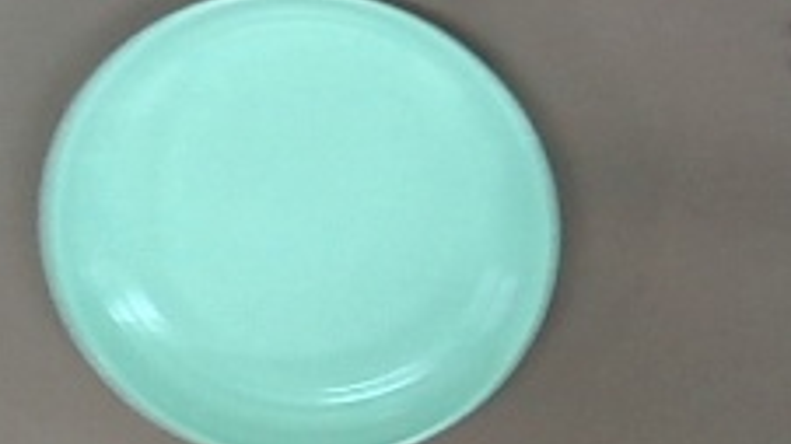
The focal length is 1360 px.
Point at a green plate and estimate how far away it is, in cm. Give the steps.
Position in the image: (299, 204)
Edge pixels: (40, 227), (558, 227)
Apparent size = 558 - 40 = 518 px
Real size: about 20.2 cm
Depth = focal length * real size / apparent size = 1360 * 20.2 / 518 = 53.0 cm
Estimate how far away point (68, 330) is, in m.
0.54
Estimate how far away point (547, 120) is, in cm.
54.5
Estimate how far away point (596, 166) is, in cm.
55.0
